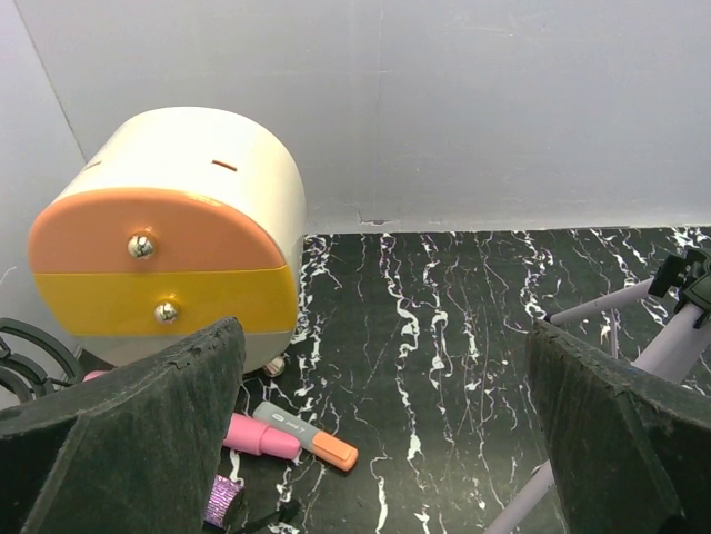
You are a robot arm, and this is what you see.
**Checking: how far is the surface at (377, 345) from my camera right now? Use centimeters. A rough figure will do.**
The surface at (377, 345) sits about 58 cm away.

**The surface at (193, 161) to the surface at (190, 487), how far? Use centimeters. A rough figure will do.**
About 35 cm, straight-line.

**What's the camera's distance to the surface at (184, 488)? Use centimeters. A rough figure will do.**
The surface at (184, 488) sits about 11 cm away.

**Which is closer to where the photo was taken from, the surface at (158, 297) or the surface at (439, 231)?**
The surface at (158, 297), it seems.

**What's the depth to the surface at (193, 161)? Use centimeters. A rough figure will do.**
Around 42 cm.

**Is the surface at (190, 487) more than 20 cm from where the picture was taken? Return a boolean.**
false

